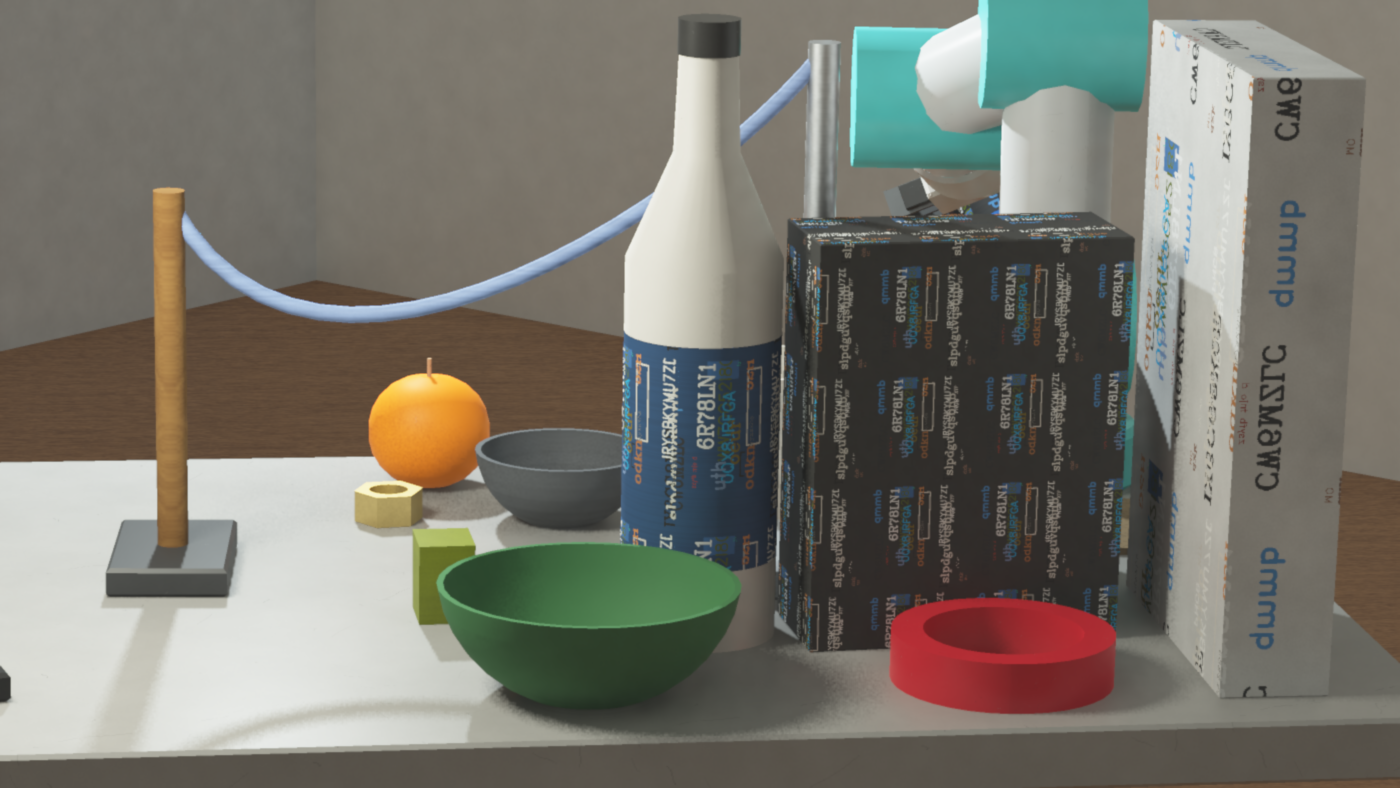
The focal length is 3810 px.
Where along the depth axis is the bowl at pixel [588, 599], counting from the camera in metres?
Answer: 1.82m
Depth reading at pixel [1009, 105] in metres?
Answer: 2.12m
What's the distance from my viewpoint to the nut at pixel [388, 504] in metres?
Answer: 2.03m
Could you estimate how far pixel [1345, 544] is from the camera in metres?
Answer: 4.99m
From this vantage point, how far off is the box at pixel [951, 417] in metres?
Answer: 1.82m
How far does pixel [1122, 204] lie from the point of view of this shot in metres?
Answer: 5.50m
